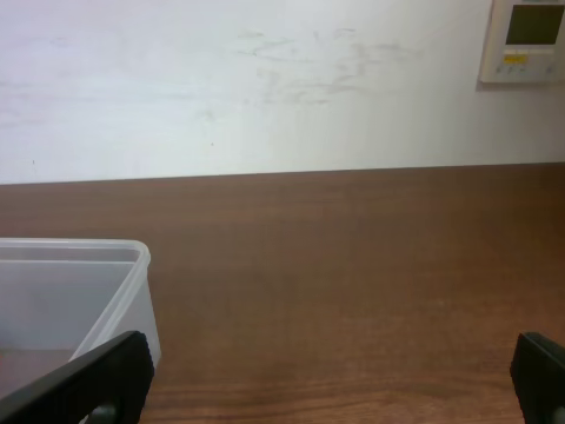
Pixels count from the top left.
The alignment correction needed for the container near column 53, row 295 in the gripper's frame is 20.5 cm to the left and 10.2 cm down.
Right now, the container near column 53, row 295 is 27.7 cm from the gripper tips.
